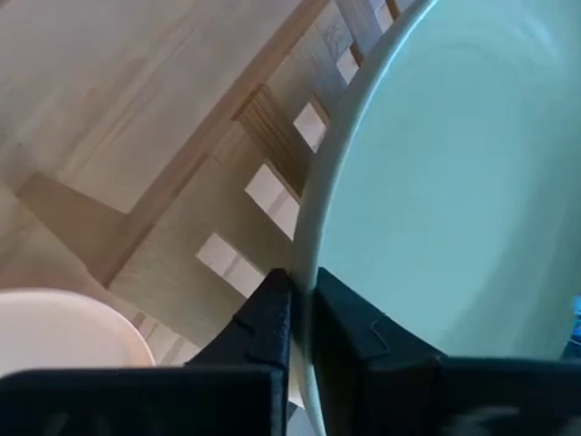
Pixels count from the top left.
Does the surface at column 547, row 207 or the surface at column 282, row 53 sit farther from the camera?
the surface at column 547, row 207
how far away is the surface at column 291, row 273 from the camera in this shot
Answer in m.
~0.099 m
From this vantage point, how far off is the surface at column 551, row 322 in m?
~0.206 m
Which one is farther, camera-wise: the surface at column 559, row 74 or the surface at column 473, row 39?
the surface at column 559, row 74
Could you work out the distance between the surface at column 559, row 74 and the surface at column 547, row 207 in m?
~0.067 m
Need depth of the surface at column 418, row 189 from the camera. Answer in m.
~0.146 m
